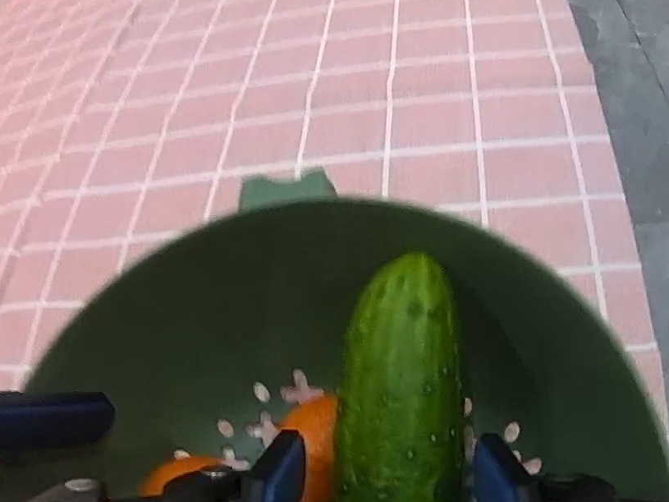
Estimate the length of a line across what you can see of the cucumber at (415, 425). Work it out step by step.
Real size ≈ 3.8 cm
Endpoints: (334, 427), (468, 424)
Size in the image = √((468 − 334)² + (427 − 424)²) = 134 px
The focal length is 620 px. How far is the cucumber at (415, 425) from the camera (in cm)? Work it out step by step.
Depth = focal length × real size / size in the image = 620 × 3.8 / 134 = 17.6 cm
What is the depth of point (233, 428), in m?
0.235
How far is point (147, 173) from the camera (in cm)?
33.6
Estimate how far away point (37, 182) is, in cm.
35.4
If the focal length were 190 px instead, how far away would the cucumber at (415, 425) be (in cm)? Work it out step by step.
Depth = focal length × real size / size in the image = 190 × 3.8 / 134 = 5.4 cm
